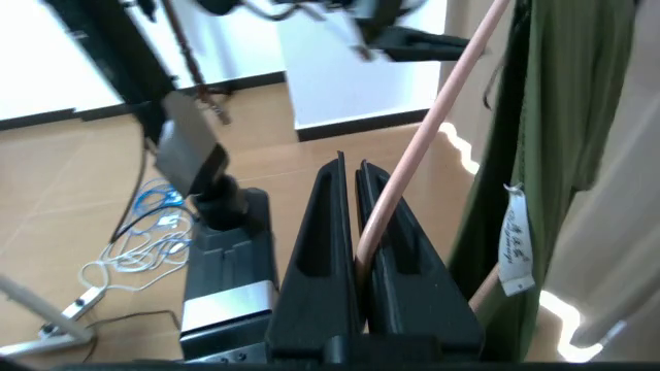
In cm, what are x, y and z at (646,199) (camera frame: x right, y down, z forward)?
(63.5, 2.4, 66.4)

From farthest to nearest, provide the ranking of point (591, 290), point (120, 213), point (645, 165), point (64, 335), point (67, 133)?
point (67, 133), point (120, 213), point (64, 335), point (591, 290), point (645, 165)

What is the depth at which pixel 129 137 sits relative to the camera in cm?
225.7

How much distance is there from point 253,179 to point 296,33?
766mm

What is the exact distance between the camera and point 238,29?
2236 mm

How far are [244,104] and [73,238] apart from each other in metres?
1.302

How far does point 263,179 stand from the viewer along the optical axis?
1.796 m

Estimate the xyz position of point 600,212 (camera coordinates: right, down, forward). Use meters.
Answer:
(0.637, 0.060, 0.776)

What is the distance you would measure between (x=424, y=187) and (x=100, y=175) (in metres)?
1.867

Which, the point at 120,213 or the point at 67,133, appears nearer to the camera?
the point at 120,213

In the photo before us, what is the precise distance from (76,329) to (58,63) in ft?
6.403

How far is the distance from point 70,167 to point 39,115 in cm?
82.0

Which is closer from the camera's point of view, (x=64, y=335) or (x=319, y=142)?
(x=64, y=335)

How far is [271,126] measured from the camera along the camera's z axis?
2.134m

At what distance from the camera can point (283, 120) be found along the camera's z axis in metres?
2.157

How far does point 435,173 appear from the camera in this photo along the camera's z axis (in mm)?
1549

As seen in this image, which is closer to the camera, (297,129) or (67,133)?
(297,129)

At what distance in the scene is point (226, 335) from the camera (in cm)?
47.1

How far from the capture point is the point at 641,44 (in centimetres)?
62.2

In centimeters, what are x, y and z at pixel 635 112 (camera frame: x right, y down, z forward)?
(60.3, -14.6, 65.0)

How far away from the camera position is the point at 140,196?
5.854 ft

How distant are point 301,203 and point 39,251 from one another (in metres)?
1.322

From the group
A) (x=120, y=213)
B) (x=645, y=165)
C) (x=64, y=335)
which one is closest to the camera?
(x=645, y=165)
